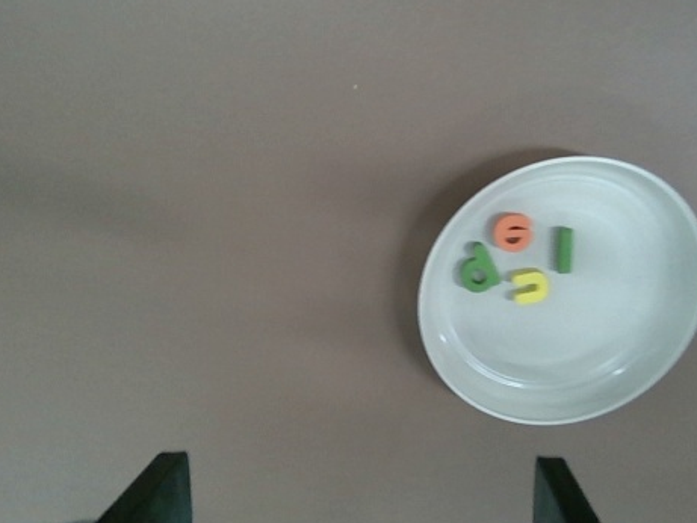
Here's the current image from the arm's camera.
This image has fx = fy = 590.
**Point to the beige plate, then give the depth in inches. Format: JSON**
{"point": [607, 346], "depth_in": 16.3}

